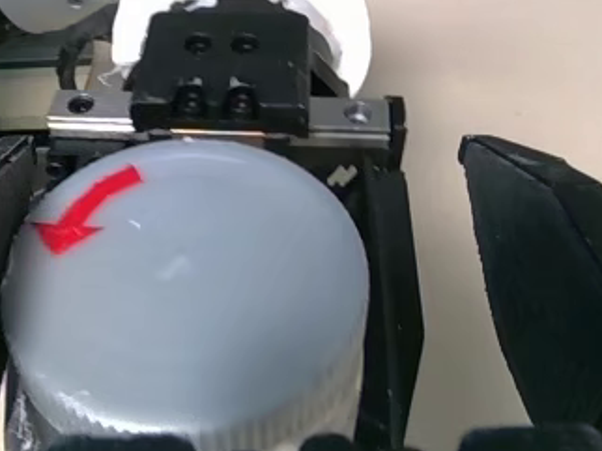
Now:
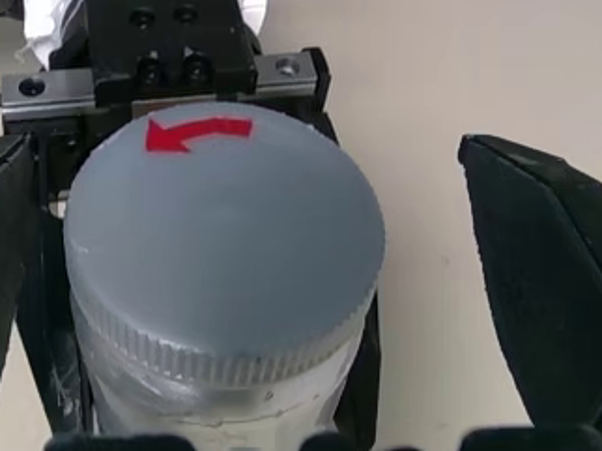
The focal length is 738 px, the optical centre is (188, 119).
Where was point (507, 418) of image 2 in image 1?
out of view
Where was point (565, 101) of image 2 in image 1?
out of view
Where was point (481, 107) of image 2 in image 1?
out of view
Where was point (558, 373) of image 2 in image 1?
on the gripper
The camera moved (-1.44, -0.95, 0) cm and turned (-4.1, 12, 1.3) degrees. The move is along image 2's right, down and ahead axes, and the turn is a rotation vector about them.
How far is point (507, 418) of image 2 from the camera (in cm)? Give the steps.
Match in image 1: out of view, so can't triangulate
Depth by eye ~ 27.0 cm
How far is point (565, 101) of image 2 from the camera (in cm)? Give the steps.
Match in image 1: out of view, so can't triangulate
Depth by eye ~ 39.2 cm
